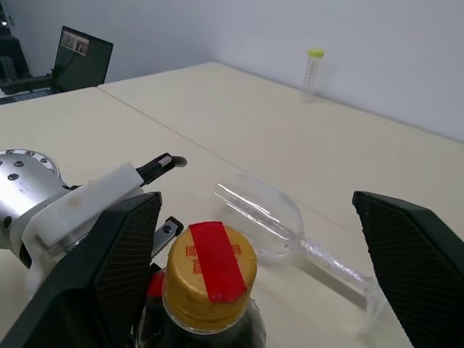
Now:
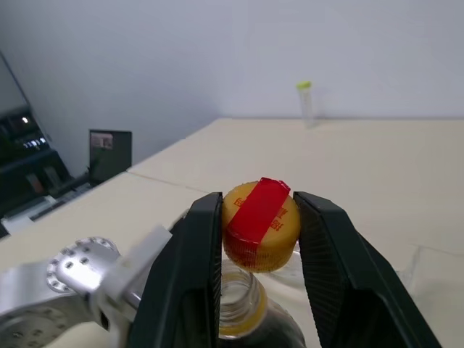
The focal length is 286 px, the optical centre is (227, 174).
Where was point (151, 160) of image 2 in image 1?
[128, 83]
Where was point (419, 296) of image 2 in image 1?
[375, 303]
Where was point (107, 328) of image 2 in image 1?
[28, 265]
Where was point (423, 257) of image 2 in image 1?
hidden
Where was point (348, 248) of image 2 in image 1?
on the gripper
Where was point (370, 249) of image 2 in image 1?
on the gripper
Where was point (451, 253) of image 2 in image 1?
hidden
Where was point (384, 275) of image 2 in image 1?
on the gripper
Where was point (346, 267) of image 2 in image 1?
on the gripper
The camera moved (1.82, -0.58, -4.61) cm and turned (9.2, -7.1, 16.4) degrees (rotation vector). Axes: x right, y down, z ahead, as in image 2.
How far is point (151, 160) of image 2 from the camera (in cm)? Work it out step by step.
Match in image 1: (128, 83)
Lens distortion: small
Without the rotation = (128, 83) rotated by (-9.2, 7.1, -16.4) degrees = (154, 158)
Parallax in x = 154 − 151 = 3 px, too small to triangulate
Depth ≈ 78.5 cm
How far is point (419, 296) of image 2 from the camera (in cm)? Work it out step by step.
Match in image 1: (375, 303)
Lens distortion: small
Without the rotation = (375, 303) rotated by (-9.2, 7.1, -16.4) degrees = (482, 314)
Parallax in x = 482 − 419 = 63 px
Pixels from centre = 482 − 227 = 255 px
Depth = (focal length × move right − pixels from centre × move ahead) / parallax = (286 × 1.82 − 255 × (-4.61)) / 63 = (520.52 − (-1175.55)) / 63 = 1696.07 / 63 = 26.9 cm
